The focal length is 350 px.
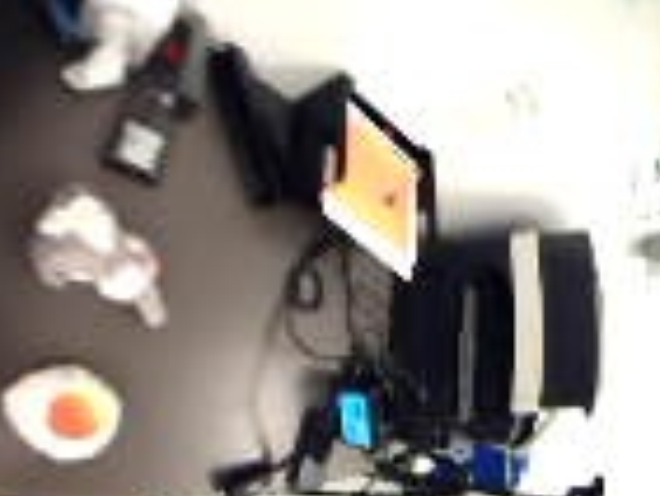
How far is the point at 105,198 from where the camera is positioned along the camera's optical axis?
0.401 m

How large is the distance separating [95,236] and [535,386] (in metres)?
1.048

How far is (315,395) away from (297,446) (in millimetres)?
103

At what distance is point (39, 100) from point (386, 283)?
0.792 m

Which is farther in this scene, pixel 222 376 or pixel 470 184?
pixel 470 184

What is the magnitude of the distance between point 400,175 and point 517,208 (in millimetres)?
507

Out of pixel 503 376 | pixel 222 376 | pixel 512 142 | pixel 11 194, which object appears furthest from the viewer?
pixel 503 376

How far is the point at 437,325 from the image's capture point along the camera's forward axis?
111.8cm

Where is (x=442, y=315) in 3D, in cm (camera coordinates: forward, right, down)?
(113.2, 36.6, 21.7)

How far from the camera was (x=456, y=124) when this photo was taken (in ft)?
2.473

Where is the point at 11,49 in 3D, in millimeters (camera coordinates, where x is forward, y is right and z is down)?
(308, -418, -278)

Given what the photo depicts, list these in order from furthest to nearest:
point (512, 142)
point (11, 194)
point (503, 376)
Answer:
point (503, 376) → point (512, 142) → point (11, 194)

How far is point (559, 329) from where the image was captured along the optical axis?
2.922ft

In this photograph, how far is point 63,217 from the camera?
0.919 feet

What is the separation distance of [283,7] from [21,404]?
0.654 meters

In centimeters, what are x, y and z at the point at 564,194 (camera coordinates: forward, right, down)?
(94.7, 69.1, -14.8)

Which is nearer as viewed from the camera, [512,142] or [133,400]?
[133,400]

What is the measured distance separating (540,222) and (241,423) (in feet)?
3.643

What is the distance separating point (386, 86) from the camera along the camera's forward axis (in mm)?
665

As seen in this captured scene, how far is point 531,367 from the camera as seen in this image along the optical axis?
0.898 metres

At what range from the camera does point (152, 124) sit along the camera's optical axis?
0.463 meters

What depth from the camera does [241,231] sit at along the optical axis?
56.9 cm

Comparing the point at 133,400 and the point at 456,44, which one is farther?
the point at 456,44
